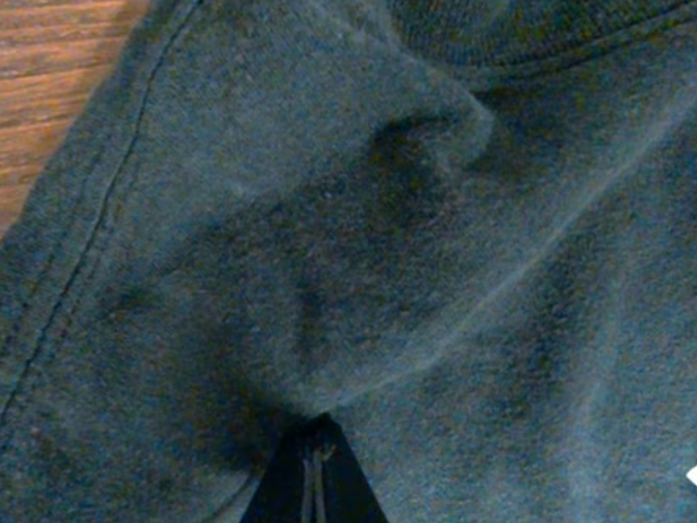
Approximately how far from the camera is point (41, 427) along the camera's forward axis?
86 millimetres

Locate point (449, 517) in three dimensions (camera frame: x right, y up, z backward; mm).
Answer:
(20, -52, -104)

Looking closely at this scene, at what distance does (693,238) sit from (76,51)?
0.126 metres

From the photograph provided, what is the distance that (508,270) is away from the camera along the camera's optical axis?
3.94 inches

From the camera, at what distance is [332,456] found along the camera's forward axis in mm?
77

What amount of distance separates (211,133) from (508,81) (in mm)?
58

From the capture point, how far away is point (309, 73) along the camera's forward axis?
8.9 centimetres

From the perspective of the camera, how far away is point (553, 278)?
0.105m

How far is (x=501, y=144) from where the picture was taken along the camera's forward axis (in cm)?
9.9

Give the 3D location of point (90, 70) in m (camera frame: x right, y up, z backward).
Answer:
(-0.044, 0.033, -0.085)

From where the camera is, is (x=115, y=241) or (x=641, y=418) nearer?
(x=115, y=241)

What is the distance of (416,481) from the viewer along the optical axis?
102 mm

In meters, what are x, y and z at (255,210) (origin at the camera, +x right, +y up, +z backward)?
(-0.017, 0.009, -0.093)

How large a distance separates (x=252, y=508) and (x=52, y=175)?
63 mm

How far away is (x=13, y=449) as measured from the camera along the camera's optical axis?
8.5 centimetres

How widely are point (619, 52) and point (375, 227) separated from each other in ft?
0.194

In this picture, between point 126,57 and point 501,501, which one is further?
point 501,501

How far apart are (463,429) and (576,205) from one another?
4.9 centimetres

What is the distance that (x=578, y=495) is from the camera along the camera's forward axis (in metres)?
0.110
